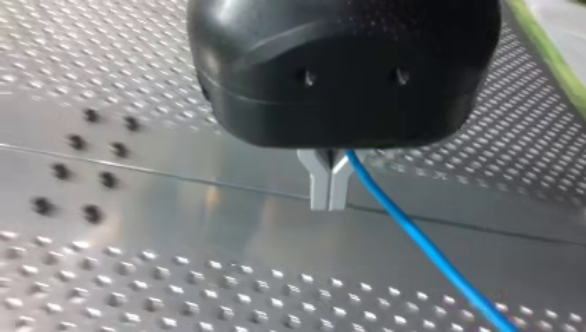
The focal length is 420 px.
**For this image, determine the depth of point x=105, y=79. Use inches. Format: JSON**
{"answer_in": 14.2}

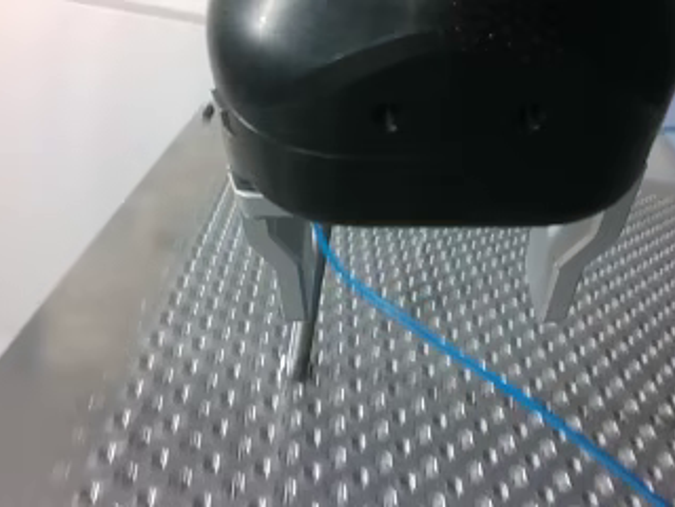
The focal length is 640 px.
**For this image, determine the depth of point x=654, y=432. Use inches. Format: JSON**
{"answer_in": 12.5}

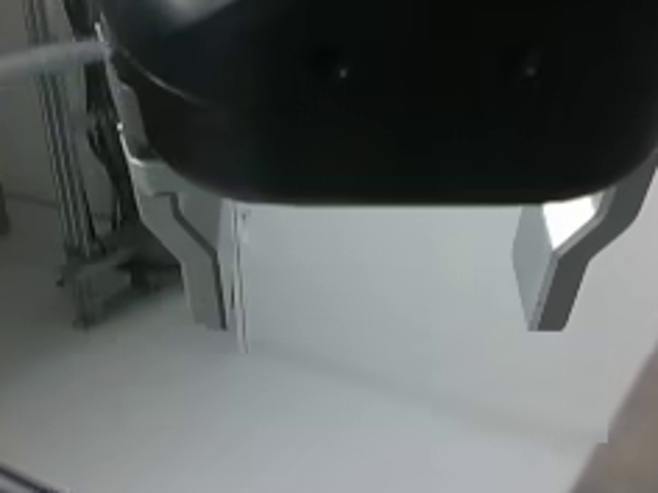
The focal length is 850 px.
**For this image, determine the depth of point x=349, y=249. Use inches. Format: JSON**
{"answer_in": 65.5}

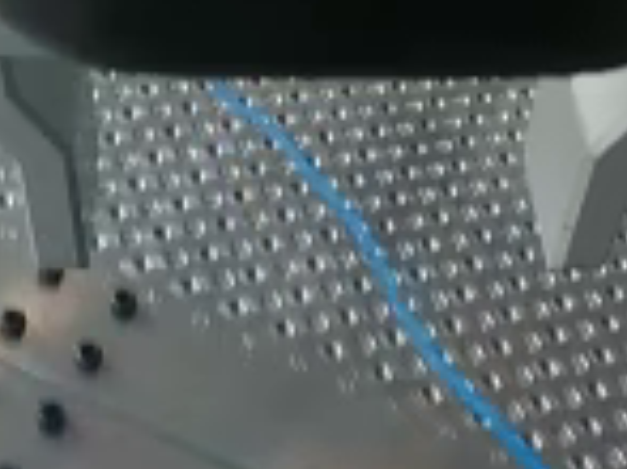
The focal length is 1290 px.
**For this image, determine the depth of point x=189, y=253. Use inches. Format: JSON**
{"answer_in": 19.9}

